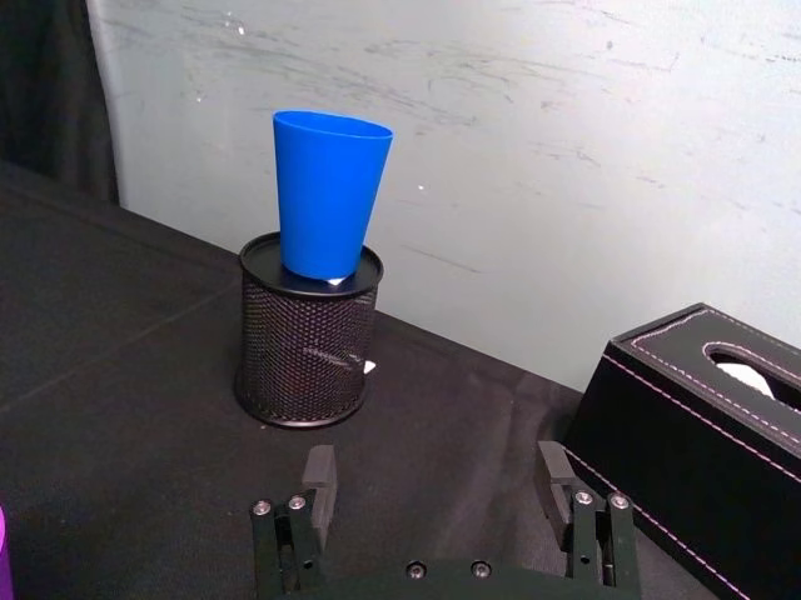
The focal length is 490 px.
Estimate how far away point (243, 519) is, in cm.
24.5
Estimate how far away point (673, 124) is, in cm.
50.9
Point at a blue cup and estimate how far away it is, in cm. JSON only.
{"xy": [329, 155], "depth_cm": 23.4}
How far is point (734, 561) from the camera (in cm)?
24.6
